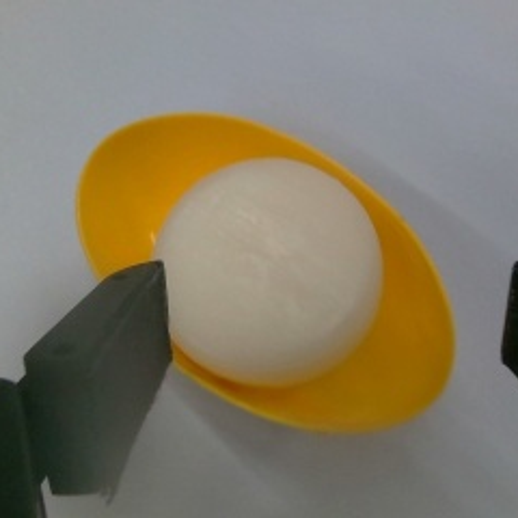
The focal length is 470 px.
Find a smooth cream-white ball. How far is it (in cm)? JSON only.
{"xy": [268, 251], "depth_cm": 12.5}
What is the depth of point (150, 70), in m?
0.234
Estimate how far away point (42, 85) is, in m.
0.237
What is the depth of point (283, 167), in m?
0.138
